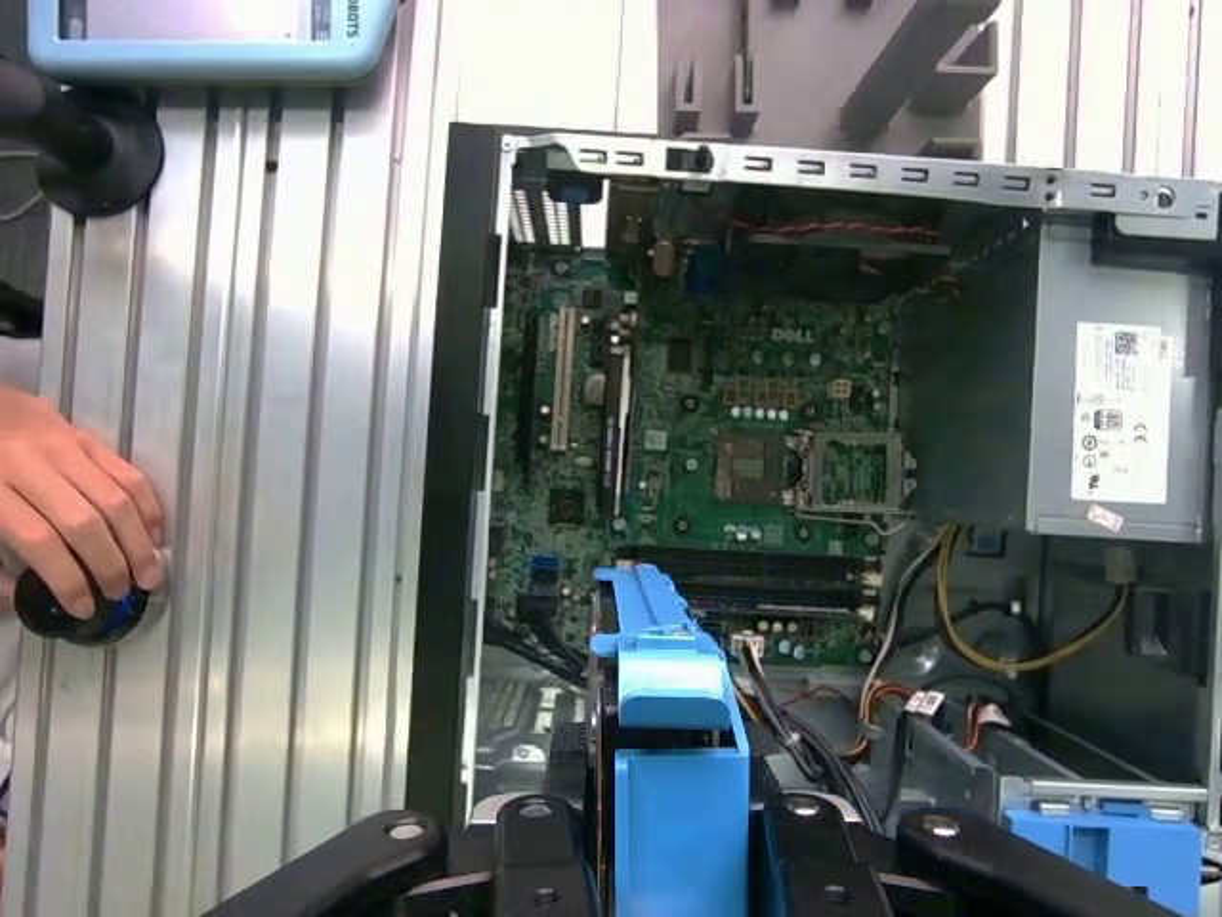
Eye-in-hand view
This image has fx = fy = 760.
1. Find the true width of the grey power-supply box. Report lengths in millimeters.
157 millimeters.
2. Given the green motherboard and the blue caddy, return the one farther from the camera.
The green motherboard.
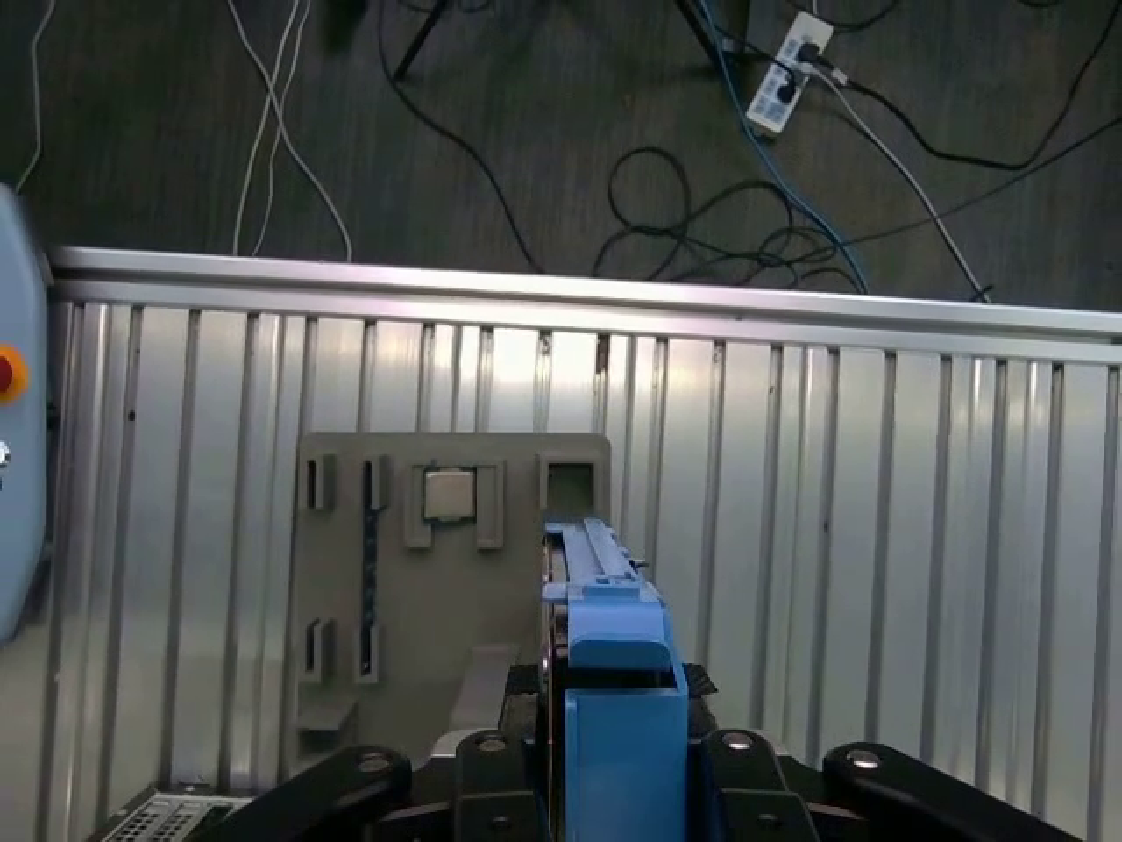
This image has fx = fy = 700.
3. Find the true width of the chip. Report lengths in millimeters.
33 millimeters.
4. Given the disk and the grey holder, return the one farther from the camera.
The grey holder.
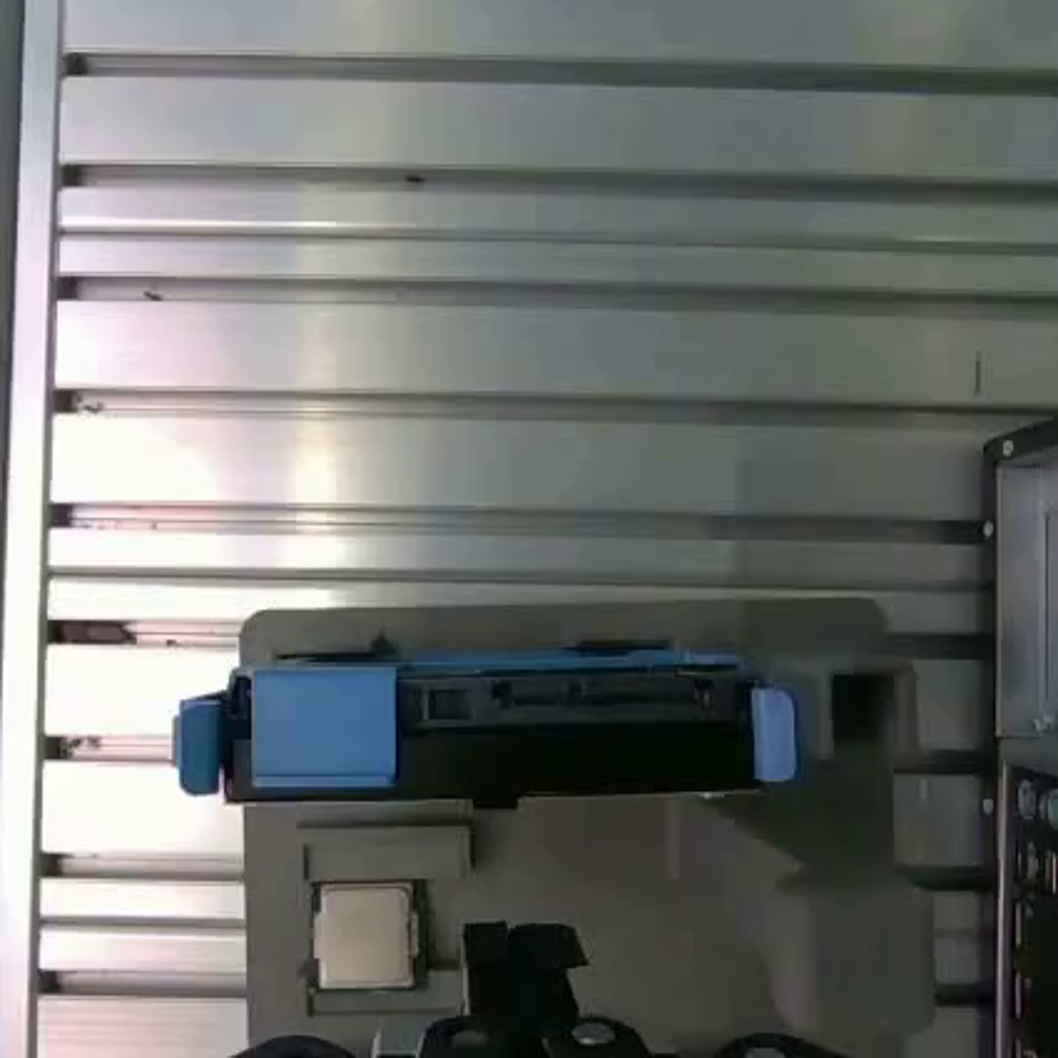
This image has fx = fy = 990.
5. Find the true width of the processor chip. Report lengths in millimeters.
33 millimeters.
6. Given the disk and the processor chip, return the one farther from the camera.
The processor chip.
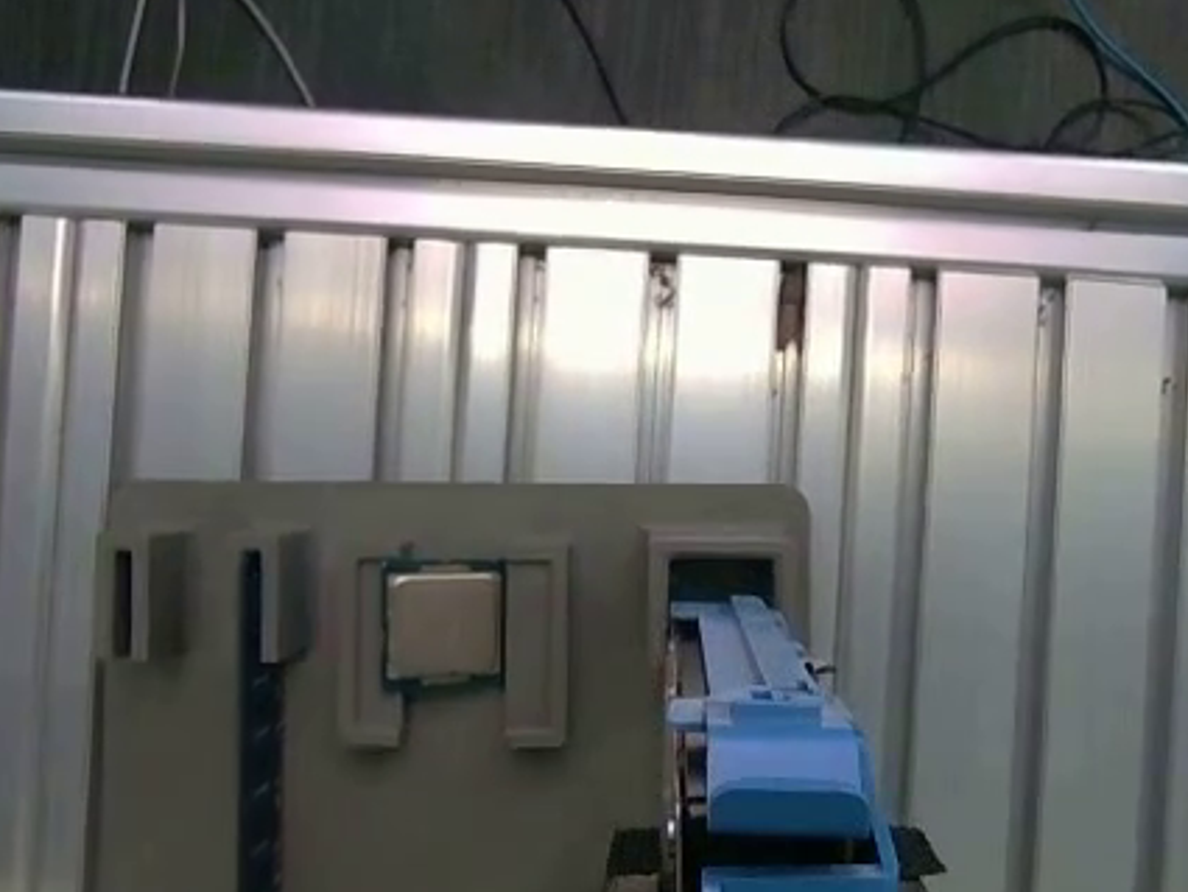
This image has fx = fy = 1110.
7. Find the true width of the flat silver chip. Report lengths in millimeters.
32 millimeters.
